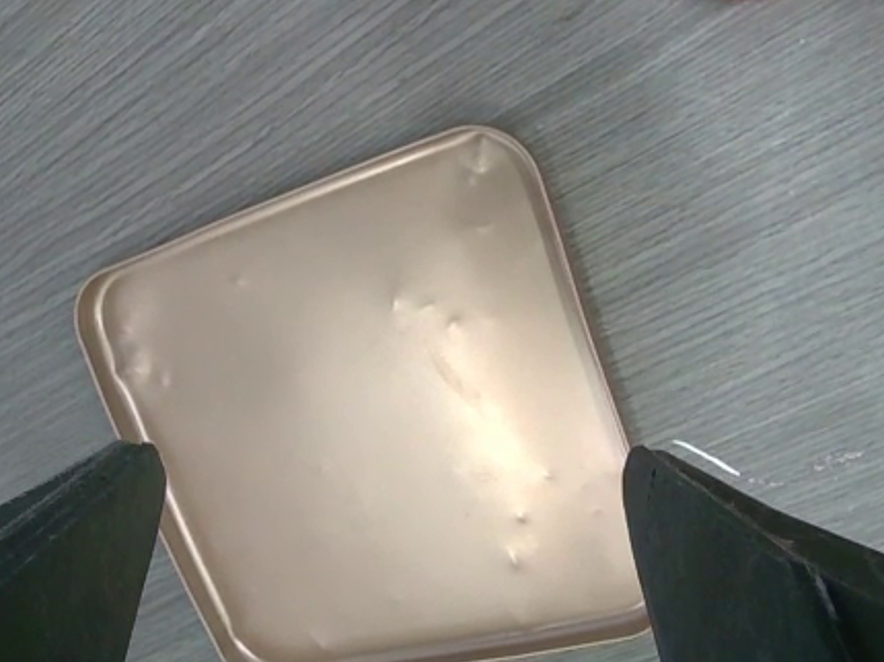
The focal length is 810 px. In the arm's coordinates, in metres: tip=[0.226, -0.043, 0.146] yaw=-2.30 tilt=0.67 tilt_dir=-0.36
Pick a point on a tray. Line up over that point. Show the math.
Tray: at (358, 373)
Where the gripper would land: (503, 316)
Offset right in the picture ≈ -0.052 m
Offset up in the picture ≈ -0.025 m
Picture right, in the arm's axes = (cos(yaw), sin(yaw)) = (cos(-2.30), sin(-2.30)) = (-0.666, -0.746)
Picture up, in the arm's axes = (-sin(yaw), cos(yaw)) = (0.746, -0.666)
Move = offset right × picture right + offset up × picture up = -0.052 × (-0.666, -0.746) + (-0.025) × (0.746, -0.666) = (0.016, 0.055) m
Goal = tip + move = (0.226, -0.043) + (0.016, 0.055) = (0.242, 0.012) m
Length of the move = √(0.016² + 0.055²) = 0.057 m
Lined up before the move (within 0.02 m)? 0.057 ≥ 0.02, so no
